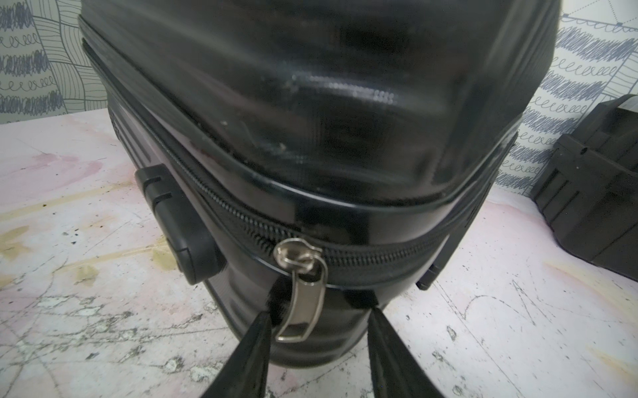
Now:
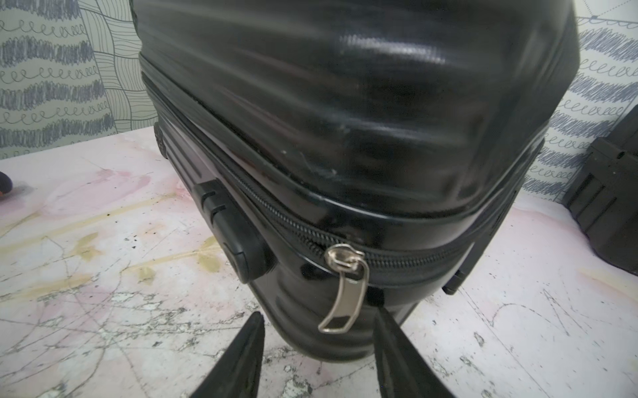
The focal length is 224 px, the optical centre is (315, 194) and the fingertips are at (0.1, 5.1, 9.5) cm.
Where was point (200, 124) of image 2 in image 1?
[138, 95]
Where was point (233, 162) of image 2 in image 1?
[173, 139]
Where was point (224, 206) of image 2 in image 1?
[170, 194]
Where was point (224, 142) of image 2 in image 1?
[163, 116]
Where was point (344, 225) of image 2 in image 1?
[297, 215]
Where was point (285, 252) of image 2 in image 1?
[233, 249]
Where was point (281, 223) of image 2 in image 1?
[224, 213]
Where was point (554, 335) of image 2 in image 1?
[521, 325]
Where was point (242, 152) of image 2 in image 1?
[180, 125]
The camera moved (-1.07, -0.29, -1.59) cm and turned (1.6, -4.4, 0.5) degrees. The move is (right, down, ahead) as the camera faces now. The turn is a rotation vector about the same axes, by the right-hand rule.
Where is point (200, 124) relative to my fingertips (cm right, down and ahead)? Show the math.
Match in image 1: (138, 95)
Lens distortion: small
Without the rotation = (138, 95) rotated by (-1.6, 4.4, -0.5) degrees = (165, 109)
Shift in x = 165 - 200 = -35 px
Pixels from centre = 165 - 315 = -150 px
Depth = (focal length * move right - pixels from centre * move ahead) / shift = (224 * (-1.07) - (-150) * (-1.59)) / (-35) = (-239.68 - 238.5) / (-35) = -478.18 / (-35) = 13.7 cm
Right of the camera ≈ -7.1 cm
Down from the camera ≈ -4.0 cm
From the fingertips = (right, down, depth) - fingertips = (-7.1, -4.0, 13.7) - (0.1, 5.1, 9.5) = (-7.2, -9.1, 4.2) cm
Between the fingers? no
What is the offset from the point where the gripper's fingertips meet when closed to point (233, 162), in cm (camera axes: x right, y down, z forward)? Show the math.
Match in image 1: (173, 139)
Lens distortion: small
Without the rotation = (173, 139) rotated by (-1.6, 4.4, -0.5) degrees = (196, 149)
Shift in x = 196 - 233 = -37 px
Pixels from centre = 196 - 315 = -119 px
Depth = (focal length * move right - pixels from centre * move ahead) / shift = (224 * (-1.07) - (-119) * (-1.59)) / (-37) = (-239.68 - 189.21) / (-37) = -428.89 / (-37) = 11.6 cm
Right of the camera = (x - centre x) * depth / focal length = (233 - 315) * 11.6 / 224 = -4.2 cm
Down from the camera = (y - centre y) * depth / focal length = (162 - 194) * 11.6 / 224 = -1.7 cm
From the fingertips = (right, down, depth) - fingertips = (-4.2, -1.7, 11.6) - (0.1, 5.1, 9.5) = (-4.3, -6.8, 2.1) cm
Between the fingers? no
